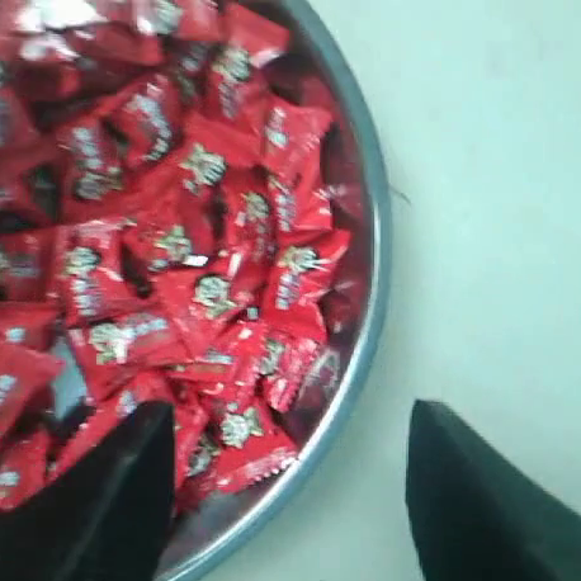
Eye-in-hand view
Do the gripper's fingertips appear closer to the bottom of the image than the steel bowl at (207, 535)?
no

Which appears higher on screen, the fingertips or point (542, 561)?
the fingertips

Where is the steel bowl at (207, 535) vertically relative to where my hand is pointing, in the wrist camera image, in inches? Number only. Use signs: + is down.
+3.1

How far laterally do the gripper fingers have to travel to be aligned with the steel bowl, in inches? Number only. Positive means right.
-1.1

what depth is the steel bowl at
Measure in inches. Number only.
8.1

